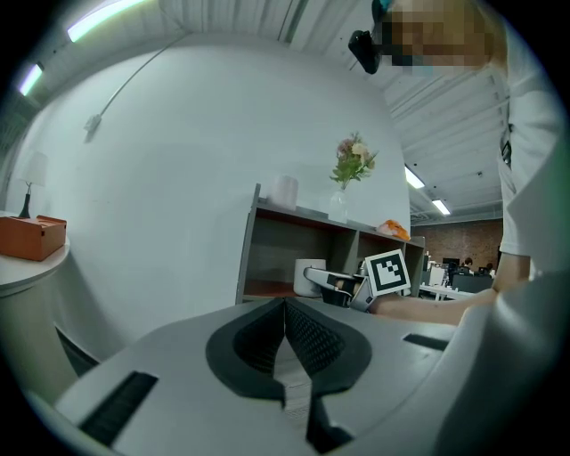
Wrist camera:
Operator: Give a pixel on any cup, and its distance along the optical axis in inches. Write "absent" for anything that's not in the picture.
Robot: [301, 288], 11.8 inches
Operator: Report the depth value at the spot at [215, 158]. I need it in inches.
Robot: approximately 16.2 inches
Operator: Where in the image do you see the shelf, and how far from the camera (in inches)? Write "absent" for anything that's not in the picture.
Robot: [303, 249], 18.4 inches
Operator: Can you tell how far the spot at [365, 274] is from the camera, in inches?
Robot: approximately 8.2 inches
